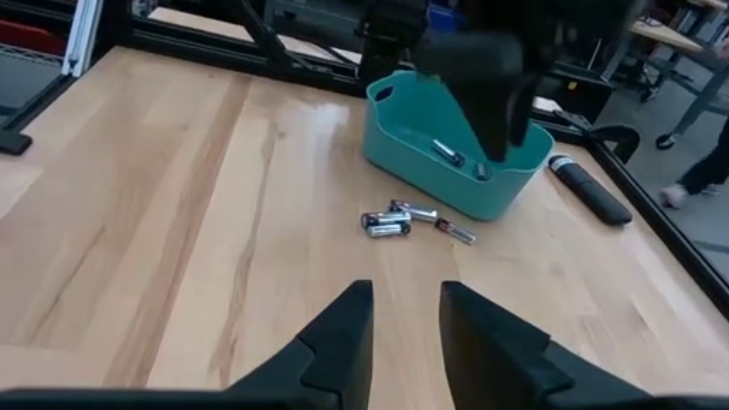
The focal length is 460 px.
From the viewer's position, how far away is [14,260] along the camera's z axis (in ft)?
1.039

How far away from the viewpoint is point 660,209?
596 mm

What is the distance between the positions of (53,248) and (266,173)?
20.0 cm

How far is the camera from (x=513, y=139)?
0.387 metres

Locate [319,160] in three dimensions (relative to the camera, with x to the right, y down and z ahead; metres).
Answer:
(-0.051, -0.050, 0.515)

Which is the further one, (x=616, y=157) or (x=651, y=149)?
(x=651, y=149)

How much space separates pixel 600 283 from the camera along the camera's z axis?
0.468 metres

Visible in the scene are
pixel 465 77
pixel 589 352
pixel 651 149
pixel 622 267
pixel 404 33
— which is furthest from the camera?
pixel 651 149

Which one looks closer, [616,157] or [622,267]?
[622,267]

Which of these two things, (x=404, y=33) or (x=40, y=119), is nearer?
(x=40, y=119)

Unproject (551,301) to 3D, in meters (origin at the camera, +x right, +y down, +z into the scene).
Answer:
(0.175, 0.091, 0.426)

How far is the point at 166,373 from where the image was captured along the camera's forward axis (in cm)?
28.1

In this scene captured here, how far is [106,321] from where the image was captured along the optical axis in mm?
298

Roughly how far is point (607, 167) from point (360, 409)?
72.2 centimetres

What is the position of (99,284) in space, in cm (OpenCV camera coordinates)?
(-18.6, 5.6, 31.9)

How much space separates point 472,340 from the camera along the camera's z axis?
0.081m

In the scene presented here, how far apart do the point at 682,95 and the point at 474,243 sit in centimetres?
442.5

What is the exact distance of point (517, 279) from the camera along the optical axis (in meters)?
0.440

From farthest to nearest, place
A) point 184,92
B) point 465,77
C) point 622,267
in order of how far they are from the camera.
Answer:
point 184,92 > point 622,267 > point 465,77

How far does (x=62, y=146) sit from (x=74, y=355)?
0.771ft

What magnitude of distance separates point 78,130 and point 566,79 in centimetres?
238.9

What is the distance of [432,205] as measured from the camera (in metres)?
0.503

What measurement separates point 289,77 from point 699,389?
1.922ft
